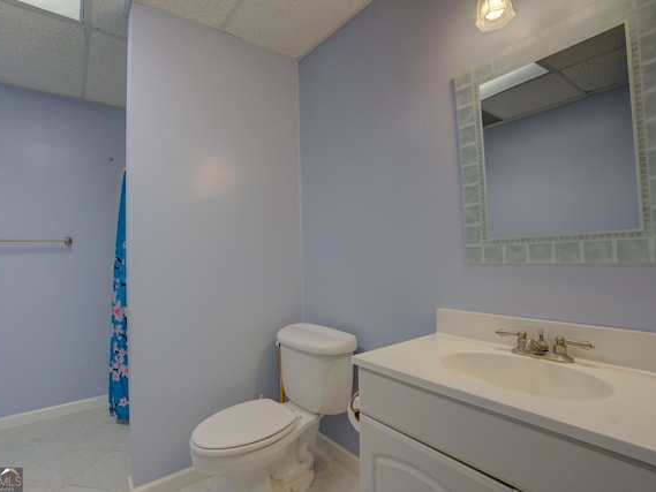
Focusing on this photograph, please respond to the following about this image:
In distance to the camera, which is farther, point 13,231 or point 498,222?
point 13,231

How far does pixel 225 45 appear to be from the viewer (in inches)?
68.3

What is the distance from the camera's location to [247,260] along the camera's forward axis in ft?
5.83

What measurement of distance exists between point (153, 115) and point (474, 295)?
1.68 metres

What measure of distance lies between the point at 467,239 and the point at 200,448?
4.19 ft

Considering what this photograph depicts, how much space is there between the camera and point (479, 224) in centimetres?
114

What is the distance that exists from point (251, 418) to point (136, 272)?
862 mm

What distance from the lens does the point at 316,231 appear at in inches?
73.8

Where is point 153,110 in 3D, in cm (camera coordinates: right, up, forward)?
(-87, 68, 150)

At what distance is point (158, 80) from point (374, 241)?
1359 millimetres

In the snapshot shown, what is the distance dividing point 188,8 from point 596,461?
2194 mm

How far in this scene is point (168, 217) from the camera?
5.02ft

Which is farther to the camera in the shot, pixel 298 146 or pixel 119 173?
pixel 119 173

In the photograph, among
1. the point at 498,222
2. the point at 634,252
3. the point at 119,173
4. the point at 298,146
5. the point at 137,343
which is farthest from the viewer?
the point at 119,173

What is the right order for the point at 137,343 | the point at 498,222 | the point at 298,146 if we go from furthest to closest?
the point at 298,146, the point at 137,343, the point at 498,222

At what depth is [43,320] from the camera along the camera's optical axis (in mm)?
2118

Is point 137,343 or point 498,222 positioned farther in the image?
point 137,343

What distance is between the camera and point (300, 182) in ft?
6.56

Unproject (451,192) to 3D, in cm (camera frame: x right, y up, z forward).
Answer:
(49, 21, 123)

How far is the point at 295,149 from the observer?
200 centimetres

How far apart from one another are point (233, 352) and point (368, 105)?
1510 millimetres

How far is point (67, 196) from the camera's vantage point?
222cm

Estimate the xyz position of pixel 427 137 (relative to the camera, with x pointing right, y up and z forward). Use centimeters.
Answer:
(42, 46, 131)
